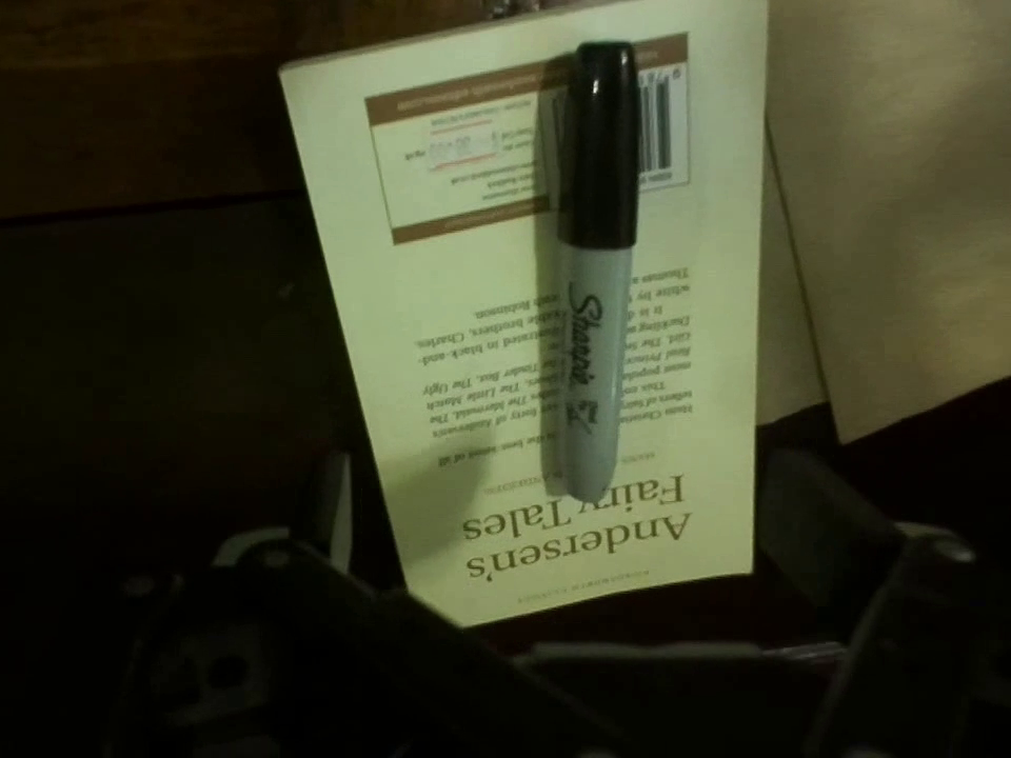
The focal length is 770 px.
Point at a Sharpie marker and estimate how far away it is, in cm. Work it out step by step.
Pixel: (599, 274)
Edge pixels: (563, 271), (631, 273)
Span in the image = √((631 - 563)² + (273 - 271)²) = 68 px
Physical span ≈ 1.8 cm
Distance from the camera = focal length · physical span / span in the image = 770 · 1.8 / 68 = 20.4 cm
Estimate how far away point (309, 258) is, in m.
0.238
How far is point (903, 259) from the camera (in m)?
0.263
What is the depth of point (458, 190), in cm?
21.2
